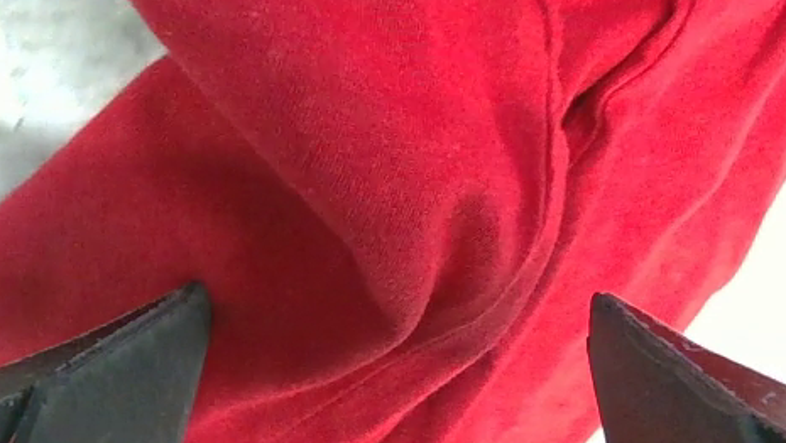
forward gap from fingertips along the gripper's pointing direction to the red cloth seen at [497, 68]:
46 millimetres.
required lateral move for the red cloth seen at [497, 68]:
Right.
